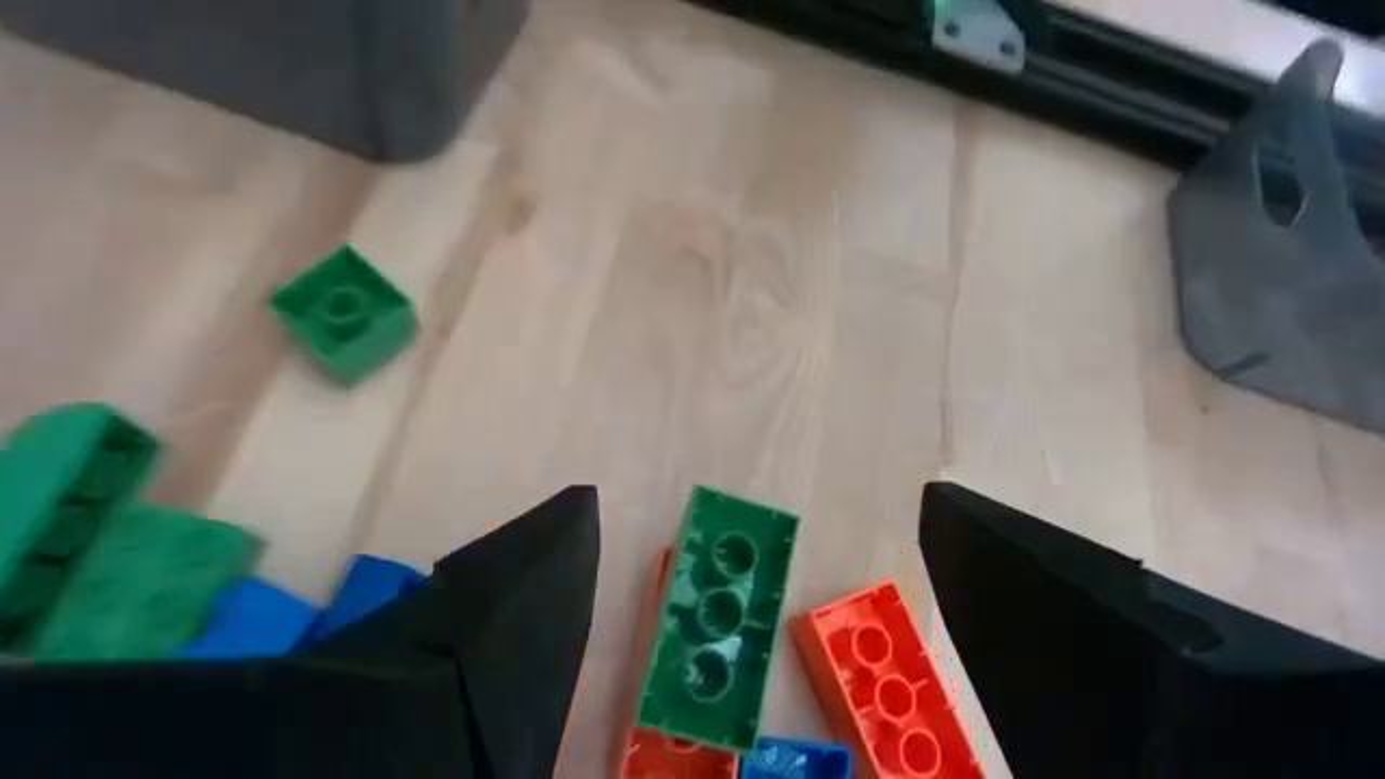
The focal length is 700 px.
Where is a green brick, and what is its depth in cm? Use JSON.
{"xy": [165, 559], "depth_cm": 18.1}
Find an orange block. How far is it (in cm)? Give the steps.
Position in the image: (877, 682)
Edges: (830, 724), (936, 675)
Size in pixels = sqrt((936 - 830)^2 + (724 - 675)^2) = 117 px
Actual size ≈ 3.6 cm
Depth = focal length * actual size / size in pixels = 700 * 3.6 / 117 = 21.5 cm
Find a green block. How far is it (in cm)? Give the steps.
Position in the image: (723, 598)
Edges: (693, 739), (748, 503)
Size in pixels = sqrt((748 - 693)^2 + (739 - 503)^2) = 242 px
Actual size ≈ 6.4 cm
Depth = focal length * actual size / size in pixels = 700 * 6.4 / 242 = 18.5 cm
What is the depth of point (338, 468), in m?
0.217
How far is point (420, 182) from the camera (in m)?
0.267
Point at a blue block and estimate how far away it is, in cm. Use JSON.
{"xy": [262, 617], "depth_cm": 17.0}
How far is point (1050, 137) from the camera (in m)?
0.364
